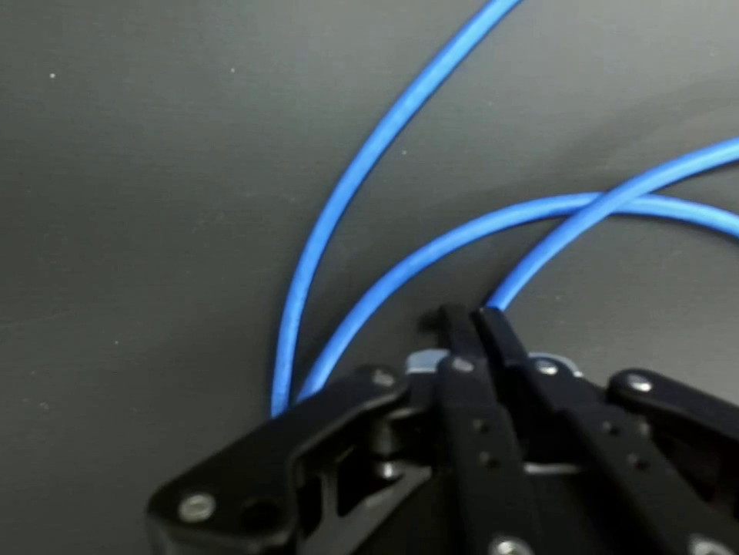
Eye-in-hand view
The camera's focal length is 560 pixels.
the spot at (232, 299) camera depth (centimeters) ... 18
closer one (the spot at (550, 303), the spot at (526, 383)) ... spot at (526, 383)
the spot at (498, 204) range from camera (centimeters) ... 17
